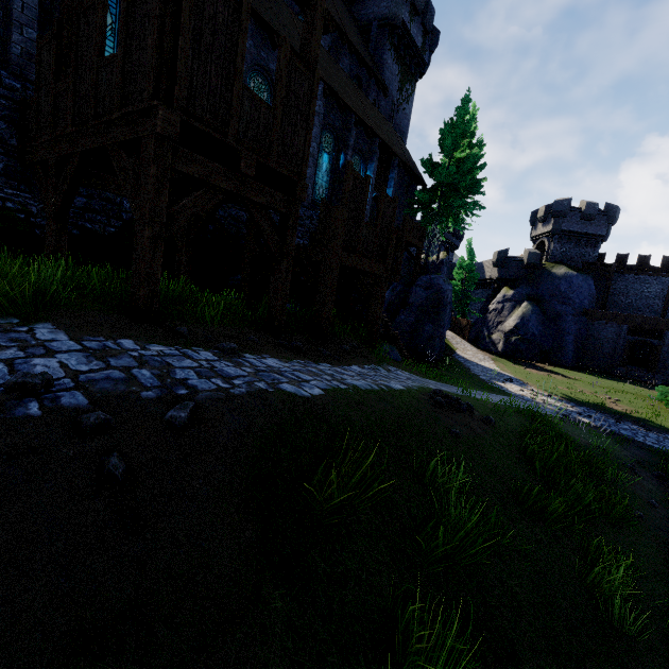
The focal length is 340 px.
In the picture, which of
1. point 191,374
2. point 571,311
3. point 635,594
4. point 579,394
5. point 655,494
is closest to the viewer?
point 191,374

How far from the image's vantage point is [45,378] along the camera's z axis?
2.69 m

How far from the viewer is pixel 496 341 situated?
36161 millimetres

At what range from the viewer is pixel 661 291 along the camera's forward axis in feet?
118

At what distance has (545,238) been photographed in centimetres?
3959

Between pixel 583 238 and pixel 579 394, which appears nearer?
pixel 579 394

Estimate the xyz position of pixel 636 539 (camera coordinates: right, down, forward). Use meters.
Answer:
(5.44, 3.70, 6.13)

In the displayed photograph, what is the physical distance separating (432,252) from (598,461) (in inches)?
1900

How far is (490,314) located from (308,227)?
28.5 m

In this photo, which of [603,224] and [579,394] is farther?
[603,224]

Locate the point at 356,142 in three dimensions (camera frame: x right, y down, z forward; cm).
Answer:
(131, -1148, 2031)

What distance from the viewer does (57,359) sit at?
312 cm

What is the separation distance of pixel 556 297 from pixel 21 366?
41462mm

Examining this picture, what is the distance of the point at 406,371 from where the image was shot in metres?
11.8

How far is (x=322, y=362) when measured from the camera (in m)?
6.90

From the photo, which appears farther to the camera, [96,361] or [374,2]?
[374,2]

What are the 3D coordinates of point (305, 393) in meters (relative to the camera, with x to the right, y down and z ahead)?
(-0.36, 0.72, 4.15)

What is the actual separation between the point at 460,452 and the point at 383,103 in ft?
98.4

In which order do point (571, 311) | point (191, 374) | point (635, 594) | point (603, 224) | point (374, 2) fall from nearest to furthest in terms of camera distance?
point (191, 374) → point (635, 594) → point (374, 2) → point (571, 311) → point (603, 224)

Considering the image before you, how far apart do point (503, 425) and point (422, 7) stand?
3444 centimetres

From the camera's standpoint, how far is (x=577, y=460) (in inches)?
300

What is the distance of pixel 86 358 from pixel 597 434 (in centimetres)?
1547

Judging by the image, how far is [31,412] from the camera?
2412mm
